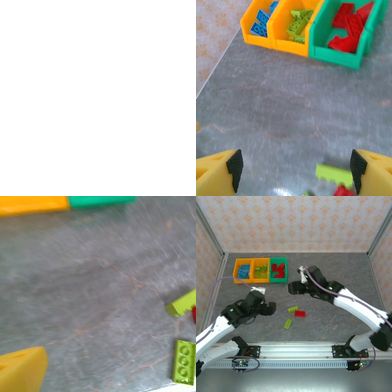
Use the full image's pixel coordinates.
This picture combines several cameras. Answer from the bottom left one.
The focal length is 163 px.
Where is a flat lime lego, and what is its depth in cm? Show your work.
Location: (184, 361)
Edges: (182, 384), (186, 341)
Size in the image = sqrt((186 - 182)^2 + (384 - 341)^2) = 43 px
Actual size ≈ 6.5 cm
Distance from the camera = focal length * actual size / size in the image = 163 * 6.5 / 43 = 24.6 cm
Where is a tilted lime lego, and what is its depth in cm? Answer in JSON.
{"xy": [187, 301], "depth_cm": 25.9}
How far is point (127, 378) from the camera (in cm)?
25.0
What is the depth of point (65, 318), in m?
0.261
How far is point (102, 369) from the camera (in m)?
0.249
